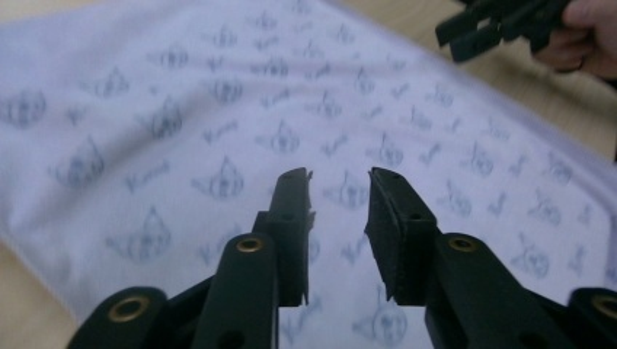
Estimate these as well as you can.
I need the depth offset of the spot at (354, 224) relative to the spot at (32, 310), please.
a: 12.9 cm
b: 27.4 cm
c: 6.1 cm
c
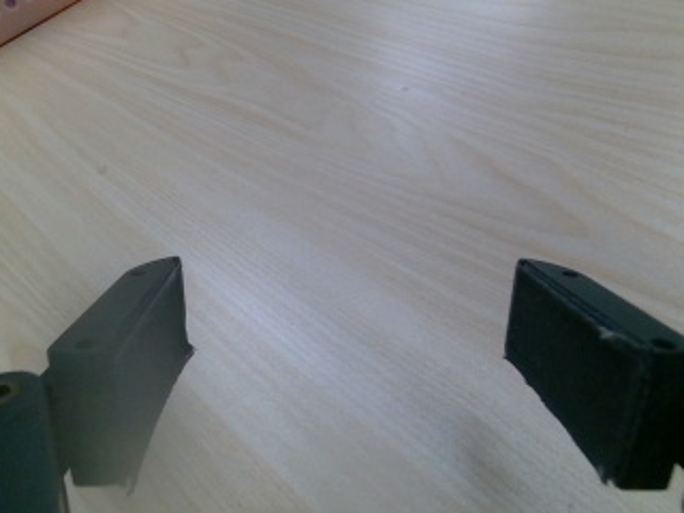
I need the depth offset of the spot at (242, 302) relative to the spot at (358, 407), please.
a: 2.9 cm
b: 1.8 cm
a
